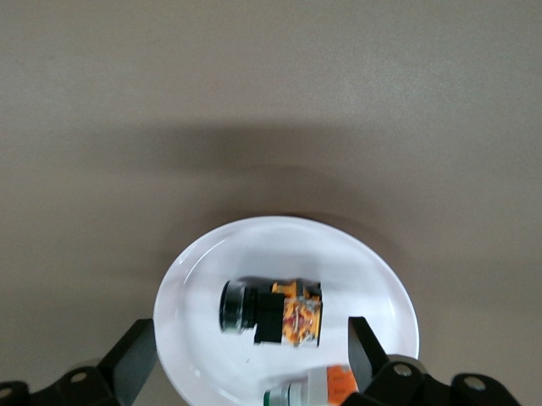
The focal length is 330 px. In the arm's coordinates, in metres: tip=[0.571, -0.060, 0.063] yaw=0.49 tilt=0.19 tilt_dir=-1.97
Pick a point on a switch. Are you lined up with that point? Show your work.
Switch: at (272, 312)
Where the gripper would land: (271, 264)
Gap right in the image ≈ 0.003 m
Gap up in the image ≈ -0.026 m
Image right, in the arm's axes = (cos(yaw), sin(yaw)) = (cos(0.49), sin(0.49)) = (0.882, 0.471)
Image up, in the arm's axes = (-sin(yaw), cos(yaw)) = (-0.471, 0.882)
Move = gap right × image right + gap up × image up = 0.003 × (0.882, 0.471) + (-0.026) × (-0.471, 0.882) = (0.015, -0.022) m
Goal = tip + move = (0.571, -0.060) + (0.015, -0.022) = (0.586, -0.082) m
Distance to move = √(0.015² + (-0.022)²) = 0.027 m
Lined up (within 0.02 m)? 0.027 ≥ 0.02, so no
